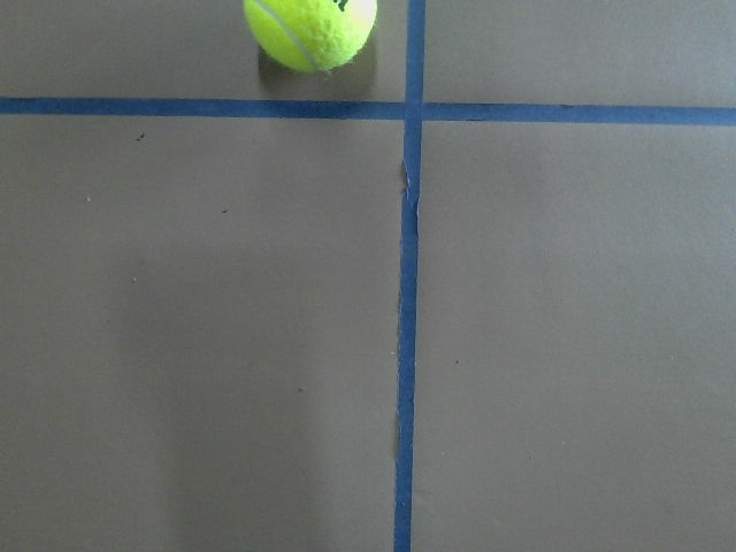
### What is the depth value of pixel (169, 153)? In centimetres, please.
Somewhere near 31.4 centimetres.

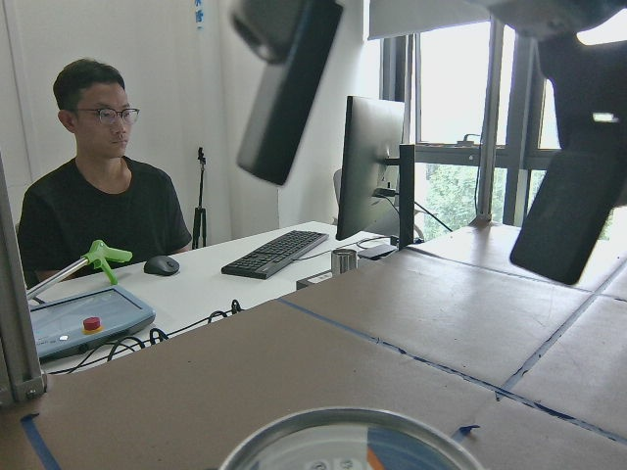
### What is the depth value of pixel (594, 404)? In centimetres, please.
Somewhere near 49.6 centimetres.

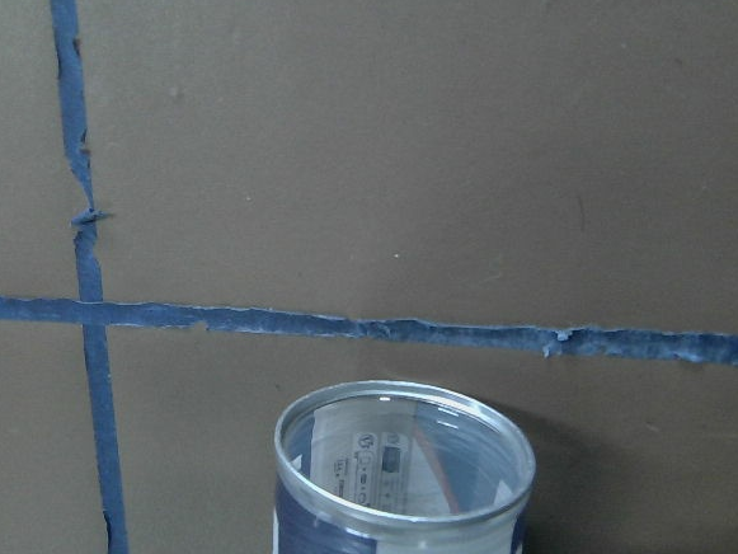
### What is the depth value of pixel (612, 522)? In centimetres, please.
Somewhere near 20.7 centimetres.

